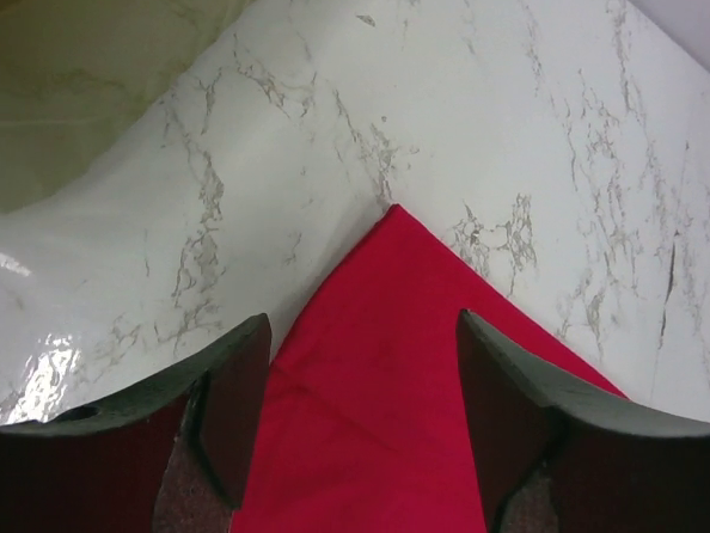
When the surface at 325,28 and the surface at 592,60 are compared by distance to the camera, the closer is the surface at 325,28.
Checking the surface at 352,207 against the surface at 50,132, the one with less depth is the surface at 50,132.
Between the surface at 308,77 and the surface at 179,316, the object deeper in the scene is the surface at 308,77.
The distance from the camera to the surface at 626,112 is 36.6 cm.
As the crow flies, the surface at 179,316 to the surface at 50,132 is 9.6 cm.
